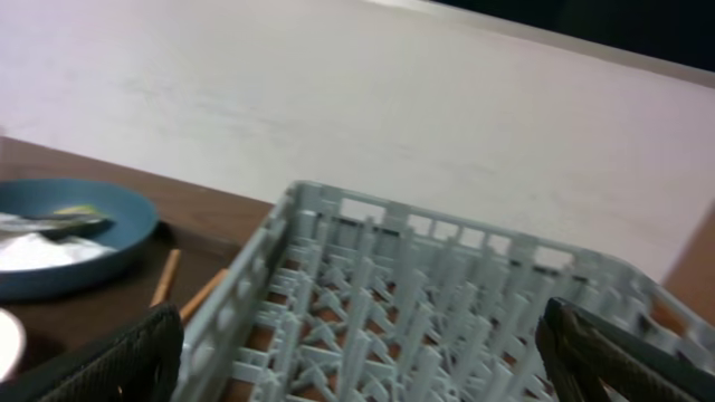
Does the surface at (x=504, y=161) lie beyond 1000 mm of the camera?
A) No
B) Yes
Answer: A
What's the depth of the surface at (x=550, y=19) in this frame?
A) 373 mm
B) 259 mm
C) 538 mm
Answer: C
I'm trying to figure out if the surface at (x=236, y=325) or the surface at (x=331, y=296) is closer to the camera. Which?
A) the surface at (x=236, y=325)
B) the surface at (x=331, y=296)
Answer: A
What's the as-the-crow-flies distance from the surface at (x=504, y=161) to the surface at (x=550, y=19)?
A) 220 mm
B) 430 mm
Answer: A
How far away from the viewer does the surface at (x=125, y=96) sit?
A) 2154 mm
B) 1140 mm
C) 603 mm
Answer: C
